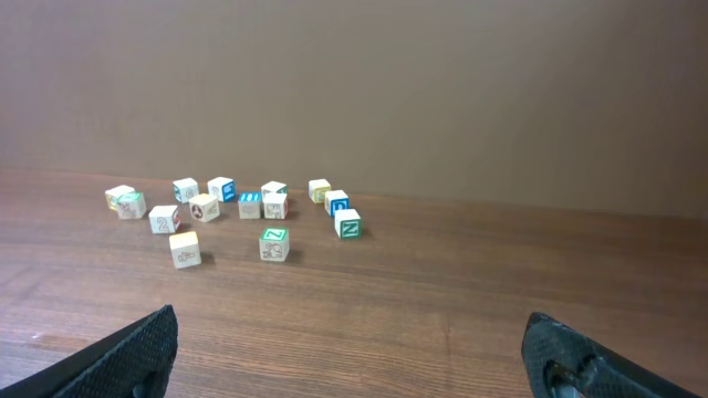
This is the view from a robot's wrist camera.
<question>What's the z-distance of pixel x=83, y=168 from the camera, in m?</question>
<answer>0.693 m</answer>
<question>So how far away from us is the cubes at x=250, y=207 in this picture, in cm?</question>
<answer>54.6 cm</answer>
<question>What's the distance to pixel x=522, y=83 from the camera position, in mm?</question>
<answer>544 mm</answer>
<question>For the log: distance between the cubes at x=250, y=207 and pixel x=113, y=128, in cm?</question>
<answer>33.1 cm</answer>
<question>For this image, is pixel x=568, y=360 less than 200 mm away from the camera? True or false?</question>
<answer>true</answer>
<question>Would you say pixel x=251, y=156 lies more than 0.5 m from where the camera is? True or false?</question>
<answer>true</answer>
